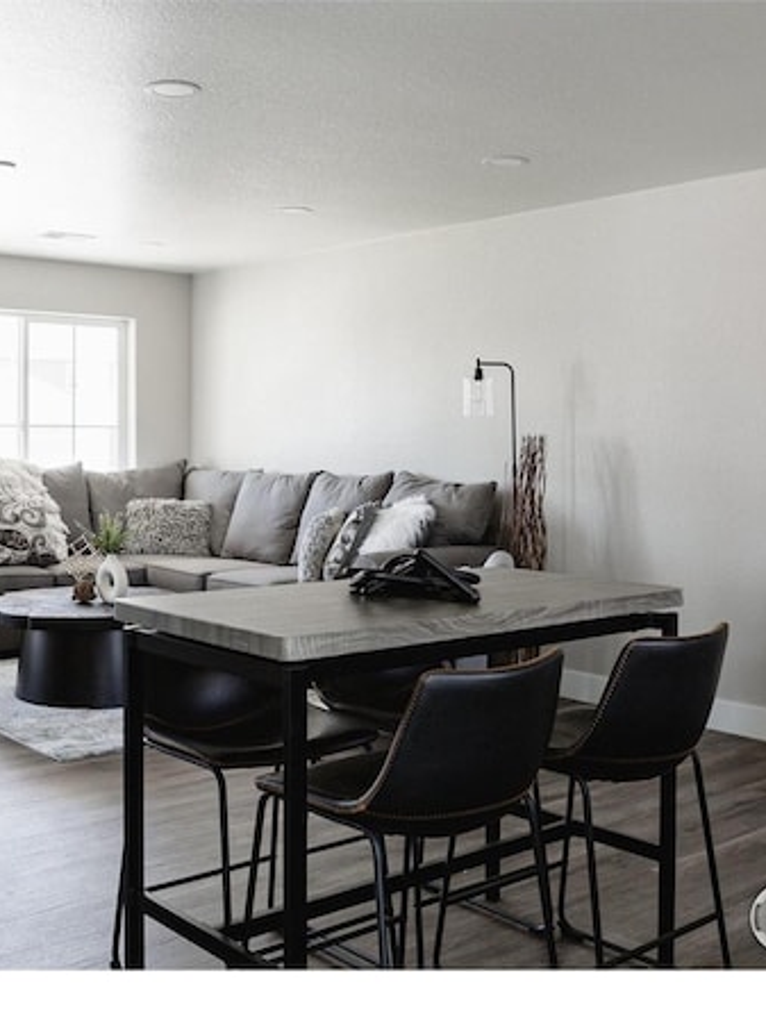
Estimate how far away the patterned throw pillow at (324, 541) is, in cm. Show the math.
Edges: (332, 508), (304, 582)
Physical size ≈ 39.8 cm
Apparent size = √((332 − 304)² + (582 − 508)²) = 79 px
Focal length ≈ 1220 px
Depth = focal length × physical size ÷ apparent size = 1220 × 39.8 ÷ 79 = 614.6 cm
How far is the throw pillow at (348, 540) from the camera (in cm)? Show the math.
Edges: (368, 501), (329, 580)
Physical size ≈ 42.6 cm
Apparent size = √((368 − 329)² + (580 − 501)²) = 88 px
Depth = focal length × physical size ÷ apparent size = 1220 × 42.6 ÷ 88 = 590.6 cm
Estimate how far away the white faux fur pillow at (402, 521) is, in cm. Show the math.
Edges: (358, 554), (435, 508)
Physical size ≈ 42.8 cm
Apparent size = √((435 − 358)² + (554 − 508)²) = 90 px
Depth = focal length × physical size ÷ apparent size = 1220 × 42.8 ÷ 90 = 580.2 cm
